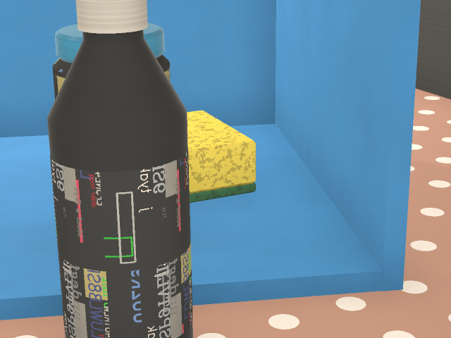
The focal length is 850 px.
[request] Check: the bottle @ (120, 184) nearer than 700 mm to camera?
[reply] Yes
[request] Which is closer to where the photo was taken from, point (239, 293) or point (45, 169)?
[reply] Point (239, 293)
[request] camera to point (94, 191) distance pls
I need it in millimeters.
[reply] 357 mm
